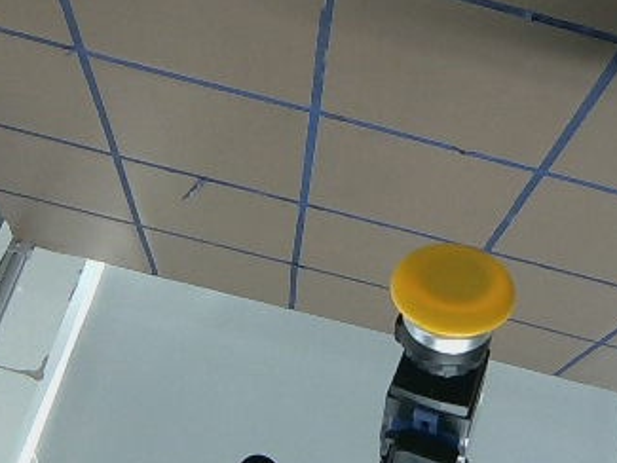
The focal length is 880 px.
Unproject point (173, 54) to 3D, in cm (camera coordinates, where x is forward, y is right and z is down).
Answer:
(86.3, -12.9, -17.2)

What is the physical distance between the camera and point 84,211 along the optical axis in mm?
1356

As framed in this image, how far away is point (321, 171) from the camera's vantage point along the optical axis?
3.338 ft

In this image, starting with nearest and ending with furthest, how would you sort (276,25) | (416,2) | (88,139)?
(416,2) < (276,25) < (88,139)

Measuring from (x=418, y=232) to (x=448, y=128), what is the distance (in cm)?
27.8

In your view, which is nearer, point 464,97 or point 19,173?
point 464,97

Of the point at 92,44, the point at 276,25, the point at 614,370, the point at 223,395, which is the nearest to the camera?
the point at 276,25

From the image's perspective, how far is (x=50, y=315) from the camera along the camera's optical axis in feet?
8.966

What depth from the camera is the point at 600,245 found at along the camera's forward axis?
3.315ft

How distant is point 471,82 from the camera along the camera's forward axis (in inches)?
30.37

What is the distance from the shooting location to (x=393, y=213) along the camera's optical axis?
1.074 m

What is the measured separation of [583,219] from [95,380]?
2007 millimetres

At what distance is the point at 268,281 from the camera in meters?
1.450

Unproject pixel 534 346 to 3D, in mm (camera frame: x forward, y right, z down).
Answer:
(1418, 366, 187)

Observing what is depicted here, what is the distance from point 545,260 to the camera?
3.582 ft

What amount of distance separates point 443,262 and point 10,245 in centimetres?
133.0

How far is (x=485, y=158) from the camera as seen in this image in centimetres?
89.1

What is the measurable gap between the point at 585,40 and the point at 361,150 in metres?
0.323

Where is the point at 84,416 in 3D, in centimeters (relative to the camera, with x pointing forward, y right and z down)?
(265.8, -63.7, 52.9)

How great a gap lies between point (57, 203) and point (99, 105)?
1.249 ft

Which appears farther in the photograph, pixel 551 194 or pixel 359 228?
pixel 359 228

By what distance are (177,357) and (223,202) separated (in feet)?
5.264

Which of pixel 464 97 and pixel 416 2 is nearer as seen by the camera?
pixel 416 2
